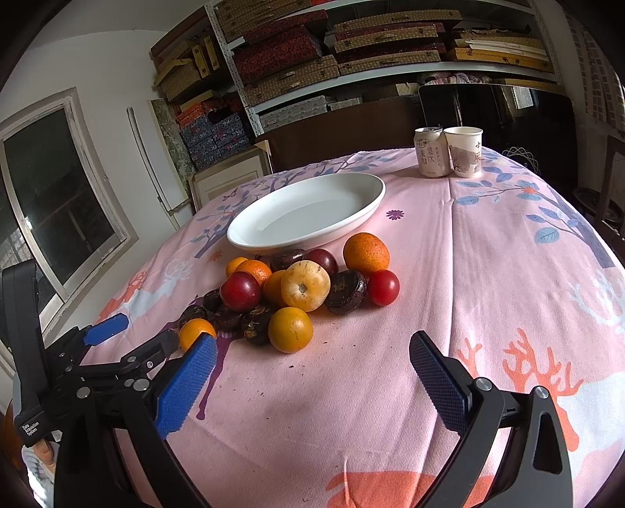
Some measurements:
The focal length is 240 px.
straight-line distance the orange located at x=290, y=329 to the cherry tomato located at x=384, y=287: 8.3 cm
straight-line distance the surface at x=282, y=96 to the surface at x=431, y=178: 108.6 cm
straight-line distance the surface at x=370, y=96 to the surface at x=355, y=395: 140.8 cm
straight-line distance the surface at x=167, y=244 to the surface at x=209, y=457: 53.3 cm
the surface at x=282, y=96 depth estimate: 105.9 cm
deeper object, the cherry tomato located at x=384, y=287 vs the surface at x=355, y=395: The cherry tomato located at x=384, y=287
